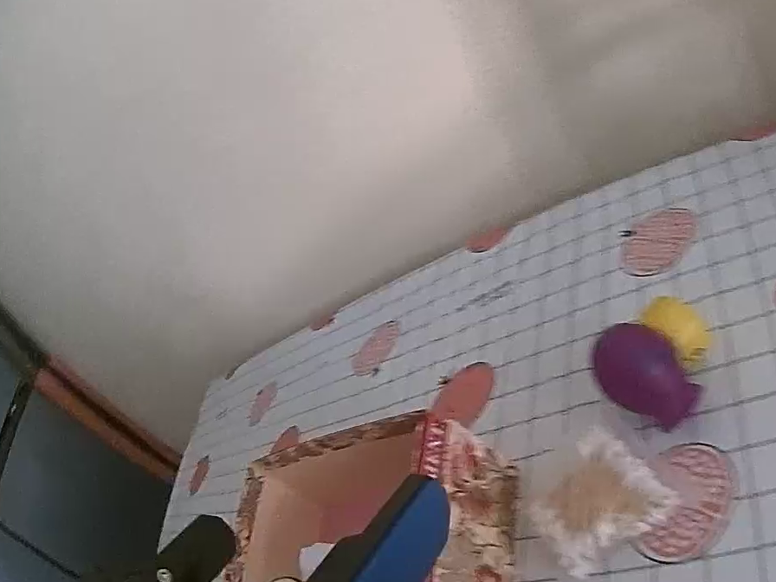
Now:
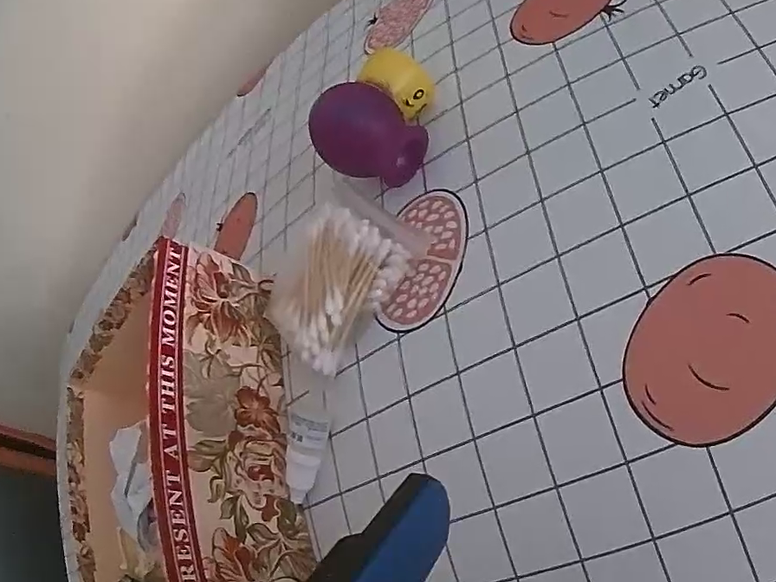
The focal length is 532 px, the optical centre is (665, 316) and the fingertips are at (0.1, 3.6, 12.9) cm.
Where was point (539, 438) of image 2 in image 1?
out of view
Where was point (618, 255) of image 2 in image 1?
out of view
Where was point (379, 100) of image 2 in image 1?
[663, 349]
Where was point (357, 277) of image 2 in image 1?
[629, 509]
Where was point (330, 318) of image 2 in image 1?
[598, 539]
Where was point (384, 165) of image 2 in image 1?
[668, 416]
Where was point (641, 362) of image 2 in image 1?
out of view
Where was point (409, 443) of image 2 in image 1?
out of view
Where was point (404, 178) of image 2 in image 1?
[674, 423]
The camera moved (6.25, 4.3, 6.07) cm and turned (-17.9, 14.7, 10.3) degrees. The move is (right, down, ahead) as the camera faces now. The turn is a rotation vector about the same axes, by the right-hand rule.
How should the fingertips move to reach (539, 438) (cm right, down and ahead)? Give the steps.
Match in image 1: out of view, so can't triangulate
Depth by eye: about 19.3 cm
Right of the camera: about -4.8 cm
Down from the camera: about 4.6 cm
From the fingertips = (right, down, depth) - fingertips = (-4.8, 4.6, 19.3) - (0.1, 3.6, 12.9) = (-4.9, 1.0, 6.4) cm
Between the fingers? no
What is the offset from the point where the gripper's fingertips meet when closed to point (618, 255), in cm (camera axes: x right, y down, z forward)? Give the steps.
Match in image 1: out of view, so can't triangulate
Depth by eye: about 20.5 cm
Right of the camera = (x - centre x) * depth / focal length = (618 - 665) * 20.5 / 532 = -1.8 cm
Down from the camera = (y - centre y) * depth / focal length = (255 - 316) * 20.5 / 532 = -2.4 cm
From the fingertips = (right, down, depth) - fingertips = (-1.8, -2.4, 20.5) - (0.1, 3.6, 12.9) = (-1.9, -6.0, 7.6) cm
Between the fingers? no
